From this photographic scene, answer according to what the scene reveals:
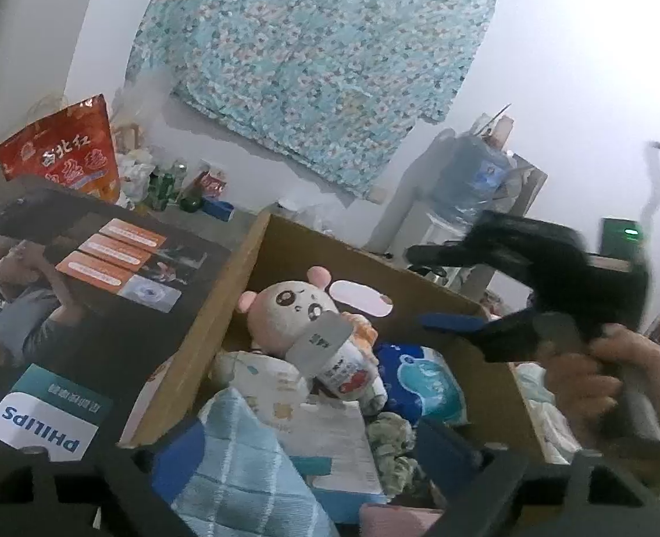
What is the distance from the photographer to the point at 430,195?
191.9cm

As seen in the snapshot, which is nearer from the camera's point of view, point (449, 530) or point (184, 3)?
point (449, 530)

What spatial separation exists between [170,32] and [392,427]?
68.70 inches

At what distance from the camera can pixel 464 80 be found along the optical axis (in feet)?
5.749

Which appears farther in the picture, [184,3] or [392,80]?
[392,80]

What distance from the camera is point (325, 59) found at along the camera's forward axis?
1.663 meters

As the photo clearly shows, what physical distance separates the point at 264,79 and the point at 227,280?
156.4 cm

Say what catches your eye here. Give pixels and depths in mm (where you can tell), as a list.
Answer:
- yoghurt cup (335, 359): 370 mm
- cardboard box (213, 333)
- pink plush toy (292, 307): 420 mm
- blue checked cloth (242, 473): 236 mm

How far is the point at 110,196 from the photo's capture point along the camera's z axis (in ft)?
4.519

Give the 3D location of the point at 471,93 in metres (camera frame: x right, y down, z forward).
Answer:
(0.635, -0.798, 1.780)

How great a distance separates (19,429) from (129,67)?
168.6 cm

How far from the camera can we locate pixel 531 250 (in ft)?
0.875

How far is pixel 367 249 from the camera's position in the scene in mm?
2128

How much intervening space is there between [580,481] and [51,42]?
4.811 ft

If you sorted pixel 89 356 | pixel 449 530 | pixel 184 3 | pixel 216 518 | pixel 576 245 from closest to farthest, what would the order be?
pixel 449 530
pixel 216 518
pixel 576 245
pixel 89 356
pixel 184 3

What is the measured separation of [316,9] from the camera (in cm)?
155.1

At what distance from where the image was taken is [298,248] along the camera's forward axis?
1.617 ft

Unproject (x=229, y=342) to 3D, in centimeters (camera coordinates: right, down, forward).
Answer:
(-10.3, 7.5, 43.3)
